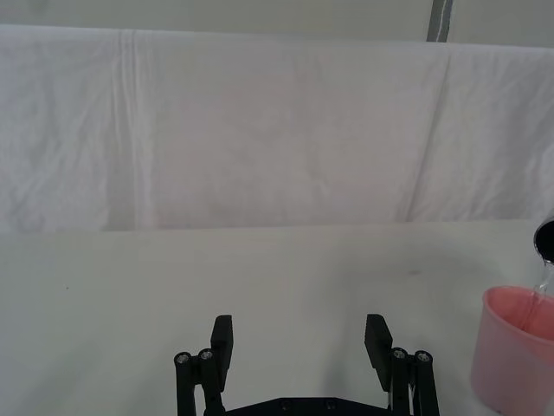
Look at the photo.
distance from camera to the surface at <235, 167>? Looks like 0.579 m.
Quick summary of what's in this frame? A black two-finger gripper is over a pale tabletop with a white cloth hanging behind it, while clear liquid pours from a dark-mouthed vessel into a pink cup on the right.
Compare the depth of the surface at <277, 378> and the surface at <293, 330>. Which is farther? The surface at <293, 330>, I'd say.
How far away from the viewer does the surface at <357, 280> sit? 0.448 m.
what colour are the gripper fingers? The gripper fingers are black.
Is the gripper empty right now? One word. Yes
Does the surface at <99, 219> appear closer to the camera than the pink cup near <516, 351> in this picture? No.
